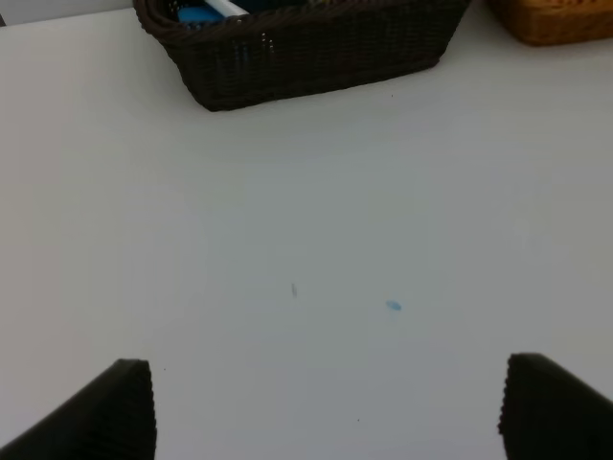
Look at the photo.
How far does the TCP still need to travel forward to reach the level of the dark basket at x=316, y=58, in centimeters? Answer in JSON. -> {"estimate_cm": 41.1}
